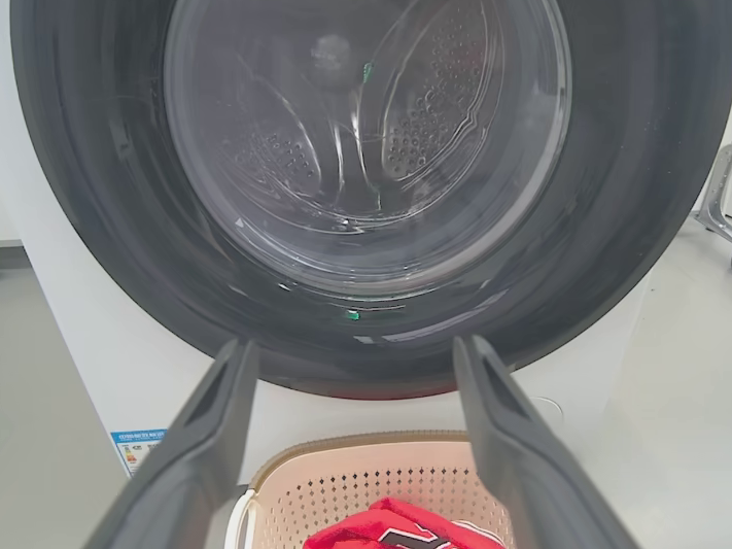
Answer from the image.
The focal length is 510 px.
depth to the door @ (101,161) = 35.6 centimetres
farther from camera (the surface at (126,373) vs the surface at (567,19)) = the surface at (126,373)
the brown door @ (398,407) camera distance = not in frame
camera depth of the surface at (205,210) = 42.5 centimetres
